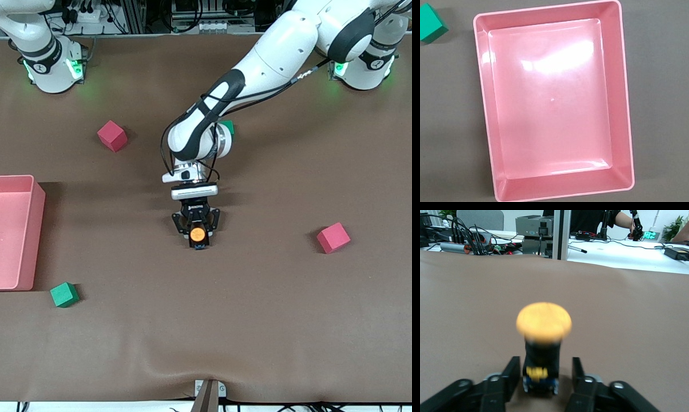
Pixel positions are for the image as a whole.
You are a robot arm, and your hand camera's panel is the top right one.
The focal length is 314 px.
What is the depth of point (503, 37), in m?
0.59
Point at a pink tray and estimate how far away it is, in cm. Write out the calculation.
Position in the image: (625, 98)
Edge pixels: (546, 7), (567, 197)
Span in the image = sqrt((567 - 546)^2 + (197 - 7)^2) = 191 px
Actual span: about 32.5 cm
Distance = focal length * actual span / span in the image = 314 * 32.5 / 191 = 53.4 cm
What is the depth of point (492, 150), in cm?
55.1
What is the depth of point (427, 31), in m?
0.55
